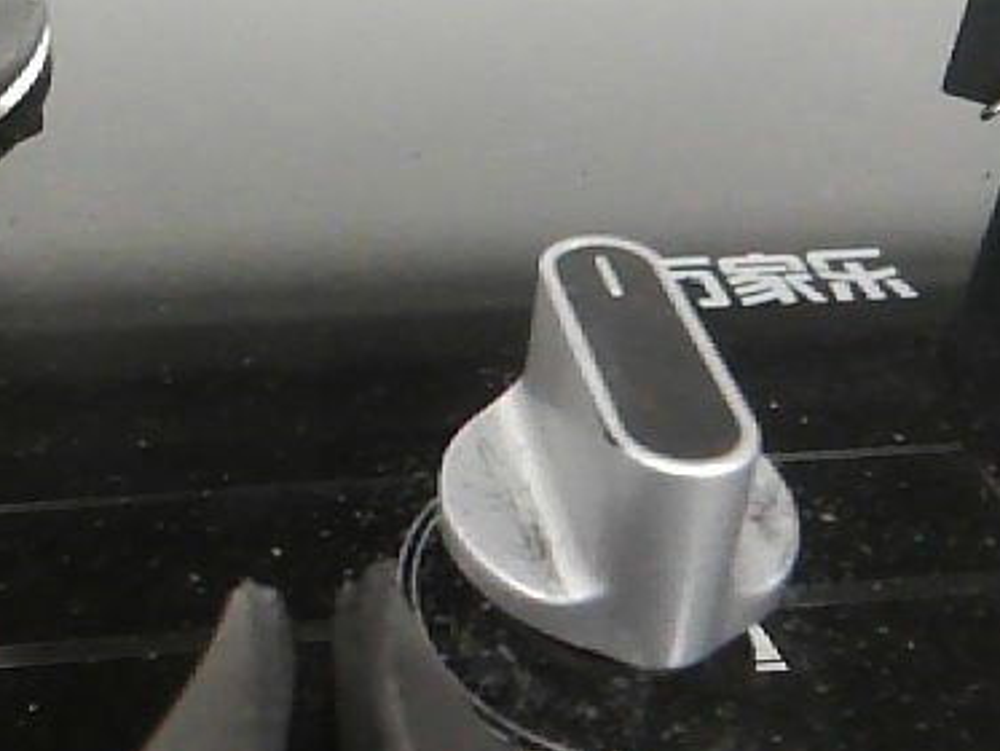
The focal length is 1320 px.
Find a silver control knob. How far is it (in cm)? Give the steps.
Position in the image: (623, 457)
Endpoints: (556, 640), (707, 334)
Span in the image = sqrt((707 - 556)**2 + (640 - 334)**2) = 341 px
True span ~ 3.9 cm
Depth = focal length * true span / span in the image = 1320 * 3.9 / 341 = 15.1 cm
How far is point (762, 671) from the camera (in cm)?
16.6
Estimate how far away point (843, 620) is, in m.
0.174
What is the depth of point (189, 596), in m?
0.176
